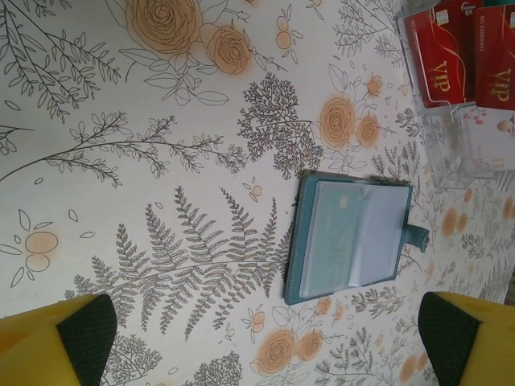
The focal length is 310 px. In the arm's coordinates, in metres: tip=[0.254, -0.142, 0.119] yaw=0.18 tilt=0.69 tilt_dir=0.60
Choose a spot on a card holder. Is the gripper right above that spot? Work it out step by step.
Card holder: at (354, 237)
Going straight down, the gripper lands at: (152, 226)
Error right in the image ~ 0.171 m
Error up in the image ~ -0.040 m
Image right, in the arm's axes = (cos(yaw), sin(yaw)) = (cos(0.18), sin(0.18)) = (0.984, 0.179)
Image up, in the arm's axes = (-sin(yaw), cos(yaw)) = (-0.179, 0.984)
Move = error right * image right + error up * image up = 0.171 * (0.984, 0.179) + (-0.040) * (-0.179, 0.984) = (0.175, -0.009) m
Target = tip + move = (0.254, -0.142) + (0.175, -0.009) = (0.429, -0.151) m
Distance to move = sqrt(0.175**2 + (-0.009)**2) = 0.175 m
Lined up (within 0.02 m)? 0.175 >= 0.02, so no
